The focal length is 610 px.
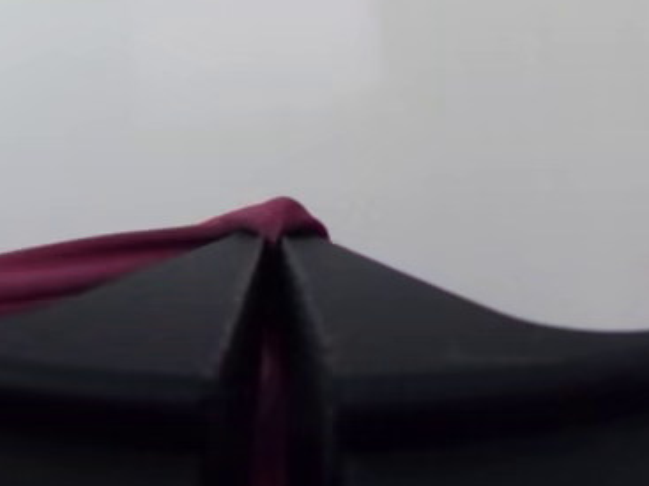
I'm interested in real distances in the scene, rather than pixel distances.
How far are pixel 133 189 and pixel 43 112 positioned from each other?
0.107 m

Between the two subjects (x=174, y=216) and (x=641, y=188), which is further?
(x=174, y=216)

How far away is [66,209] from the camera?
485 millimetres

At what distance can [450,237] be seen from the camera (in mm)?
436

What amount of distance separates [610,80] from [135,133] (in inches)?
14.26

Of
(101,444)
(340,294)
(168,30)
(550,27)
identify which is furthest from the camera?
(168,30)

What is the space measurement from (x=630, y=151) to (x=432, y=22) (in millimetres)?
174

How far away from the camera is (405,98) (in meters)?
0.416

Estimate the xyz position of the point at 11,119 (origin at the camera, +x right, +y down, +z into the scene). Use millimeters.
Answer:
(-274, -97, 475)

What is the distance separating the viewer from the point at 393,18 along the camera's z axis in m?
0.403

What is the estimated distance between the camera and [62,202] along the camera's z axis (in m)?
0.484

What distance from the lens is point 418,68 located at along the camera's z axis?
409 mm

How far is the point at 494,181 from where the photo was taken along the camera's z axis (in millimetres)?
421

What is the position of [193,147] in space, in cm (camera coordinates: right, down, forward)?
(-9.9, -7.1, 45.2)

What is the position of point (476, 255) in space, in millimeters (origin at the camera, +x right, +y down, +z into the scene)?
(110, 12, 435)

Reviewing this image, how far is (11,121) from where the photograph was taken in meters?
0.475

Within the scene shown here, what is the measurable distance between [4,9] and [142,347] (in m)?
0.523

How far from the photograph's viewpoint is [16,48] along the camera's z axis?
18.04 inches

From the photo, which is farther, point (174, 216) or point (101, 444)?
point (174, 216)

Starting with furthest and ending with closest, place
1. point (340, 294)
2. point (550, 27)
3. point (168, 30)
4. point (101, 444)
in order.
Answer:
point (168, 30) → point (550, 27) → point (340, 294) → point (101, 444)

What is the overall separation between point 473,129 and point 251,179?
0.165 meters

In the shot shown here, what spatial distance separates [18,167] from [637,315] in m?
0.525

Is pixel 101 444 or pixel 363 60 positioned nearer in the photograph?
pixel 101 444
